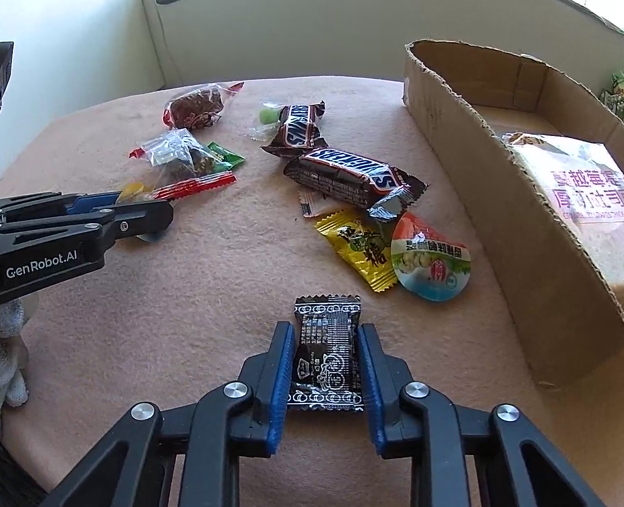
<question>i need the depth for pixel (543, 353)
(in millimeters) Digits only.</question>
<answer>95</answer>
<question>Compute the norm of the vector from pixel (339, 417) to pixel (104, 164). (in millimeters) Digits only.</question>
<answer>289</answer>
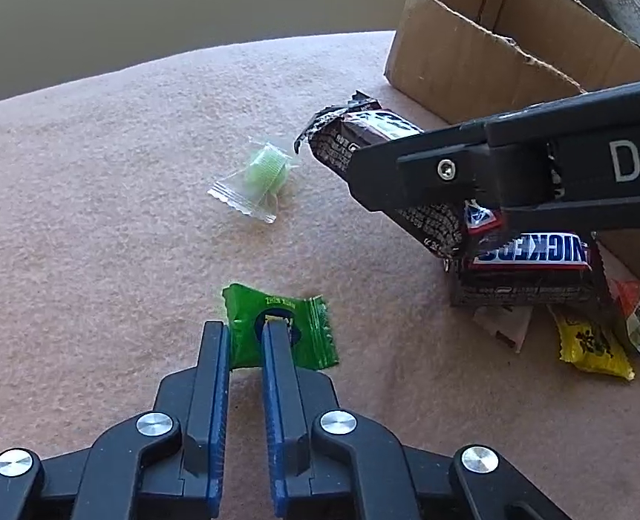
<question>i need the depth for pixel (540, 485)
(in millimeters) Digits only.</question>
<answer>125</answer>
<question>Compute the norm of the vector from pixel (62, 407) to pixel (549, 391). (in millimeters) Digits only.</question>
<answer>161</answer>
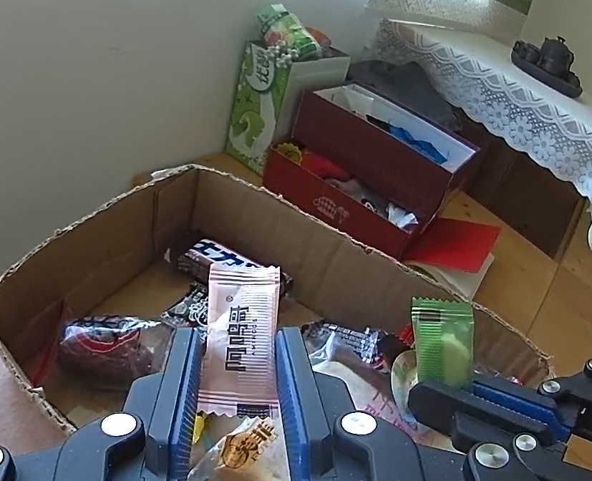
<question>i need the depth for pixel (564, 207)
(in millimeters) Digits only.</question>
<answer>1240</answer>
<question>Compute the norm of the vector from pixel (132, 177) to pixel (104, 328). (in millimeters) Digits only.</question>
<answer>629</answer>
